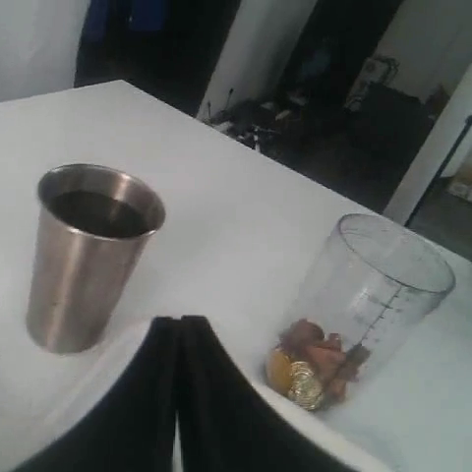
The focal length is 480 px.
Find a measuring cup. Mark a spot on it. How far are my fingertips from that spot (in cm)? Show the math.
Where the fingertips would meet: pixel (178, 343), depth ≈ 12.0 cm
Measuring cup: pixel (377, 277), depth ≈ 32.1 cm
Ahead = object depth - fingertip depth = 32.1 - 12.0 = 20.1 cm
Right of the fingertips ≈ 13.4 cm
Down from the fingertips ≈ 1.0 cm
Total distance = √(ahead² + right² + down²) = √(20.1² + 13.4² + 1.0²) = 24.2 cm
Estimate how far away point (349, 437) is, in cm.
38.2
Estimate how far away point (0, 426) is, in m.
0.309
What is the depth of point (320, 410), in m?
0.392
